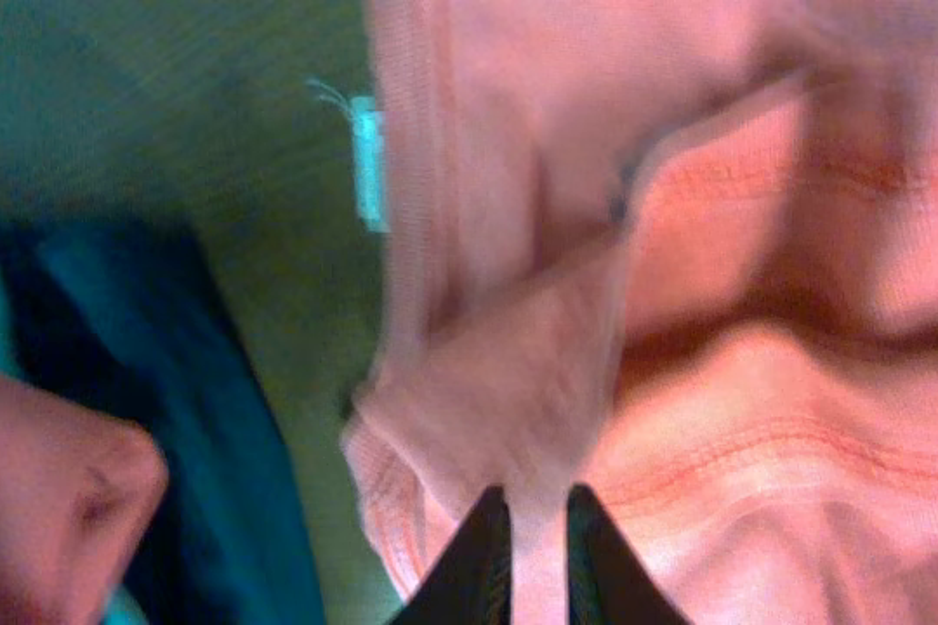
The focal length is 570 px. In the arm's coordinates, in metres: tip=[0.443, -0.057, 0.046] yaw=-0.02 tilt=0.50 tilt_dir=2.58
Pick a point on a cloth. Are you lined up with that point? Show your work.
Cloth: pixel (740, 250)
Spot straight below the gripper: (627, 411)
Error right in the image ~ 0.024 m
Error up in the image ~ 0.040 m
Image right, in the arm's axes = (cos(yaw), sin(yaw)) = (cos(-0.02), sin(-0.02)) = (1.000, -0.020)
Image up, in the arm's axes = (-sin(yaw), cos(yaw)) = (0.020, 1.000)
Move = error right * image right + error up * image up = 0.024 * (1.000, -0.020) + 0.040 * (0.020, 1.000) = (0.025, 0.040) m
Target = tip + move = (0.443, -0.057) + (0.025, 0.040) = (0.468, -0.017) m
Length of the move = sqrt(0.025**2 + 0.040**2) = 0.047 m
Lined up (within 0.02 m)? 0.047 >= 0.02, so no
